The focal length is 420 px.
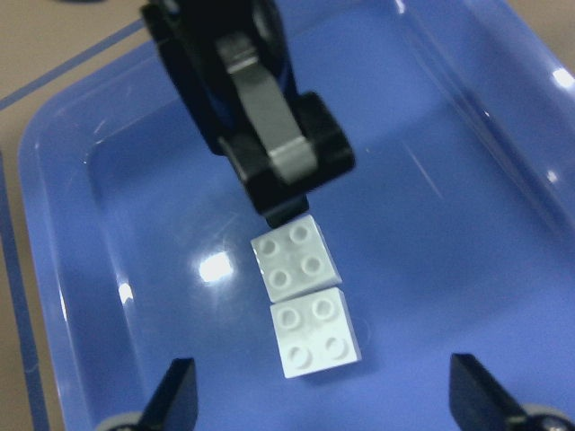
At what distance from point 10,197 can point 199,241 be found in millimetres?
147

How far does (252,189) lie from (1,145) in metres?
0.280

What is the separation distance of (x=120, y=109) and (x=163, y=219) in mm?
77

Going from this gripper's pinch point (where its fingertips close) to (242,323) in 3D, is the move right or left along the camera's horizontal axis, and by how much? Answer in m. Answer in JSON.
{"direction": "left", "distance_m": 0.035}

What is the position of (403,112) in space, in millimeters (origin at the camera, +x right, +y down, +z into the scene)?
(60, -54, 221)

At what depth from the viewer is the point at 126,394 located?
0.672 feet

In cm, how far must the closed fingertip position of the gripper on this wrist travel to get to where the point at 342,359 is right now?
1.8

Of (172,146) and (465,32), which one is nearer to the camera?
(465,32)

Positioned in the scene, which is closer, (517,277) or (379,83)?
(517,277)

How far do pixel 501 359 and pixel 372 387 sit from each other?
0.056 metres

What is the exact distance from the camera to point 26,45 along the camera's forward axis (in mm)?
318

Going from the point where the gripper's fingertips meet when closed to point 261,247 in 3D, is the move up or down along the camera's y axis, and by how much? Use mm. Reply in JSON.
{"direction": "up", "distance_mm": 43}

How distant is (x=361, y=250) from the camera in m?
0.205

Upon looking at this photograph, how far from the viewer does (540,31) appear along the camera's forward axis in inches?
8.53

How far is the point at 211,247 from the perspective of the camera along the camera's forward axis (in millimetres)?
226

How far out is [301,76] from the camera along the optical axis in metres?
0.243

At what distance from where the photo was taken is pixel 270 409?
0.194 m

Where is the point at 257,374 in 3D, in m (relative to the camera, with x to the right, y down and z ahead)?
(-0.015, 0.076, 0.200)

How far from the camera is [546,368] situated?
171mm

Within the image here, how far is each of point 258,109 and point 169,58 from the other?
3.6 centimetres

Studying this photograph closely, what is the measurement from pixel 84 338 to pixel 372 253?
14.6cm

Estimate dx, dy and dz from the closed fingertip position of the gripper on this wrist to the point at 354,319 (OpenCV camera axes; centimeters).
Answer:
(1.9, -0.9, 3.6)

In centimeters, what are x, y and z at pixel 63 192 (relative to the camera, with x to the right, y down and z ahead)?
(-13.0, -1.3, 24.0)

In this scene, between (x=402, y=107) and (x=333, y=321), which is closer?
(x=333, y=321)

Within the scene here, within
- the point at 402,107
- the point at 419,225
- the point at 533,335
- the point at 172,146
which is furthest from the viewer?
the point at 172,146

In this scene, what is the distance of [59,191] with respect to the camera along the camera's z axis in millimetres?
239

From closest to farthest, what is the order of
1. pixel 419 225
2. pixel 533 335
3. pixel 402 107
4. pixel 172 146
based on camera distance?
pixel 533 335, pixel 419 225, pixel 402 107, pixel 172 146
